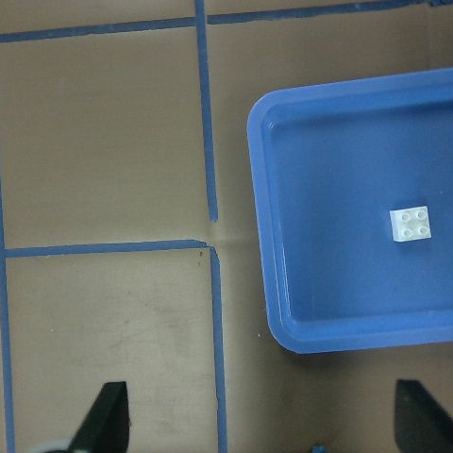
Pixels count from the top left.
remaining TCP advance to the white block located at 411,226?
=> 0.290 m
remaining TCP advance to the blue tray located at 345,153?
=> 0.321 m
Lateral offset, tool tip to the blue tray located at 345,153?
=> 0.109 m right
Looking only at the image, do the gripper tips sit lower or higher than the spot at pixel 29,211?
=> lower
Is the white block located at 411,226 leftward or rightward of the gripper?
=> right
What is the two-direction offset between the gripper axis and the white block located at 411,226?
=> 0.169 m right, 0.027 m up
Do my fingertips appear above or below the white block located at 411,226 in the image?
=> below
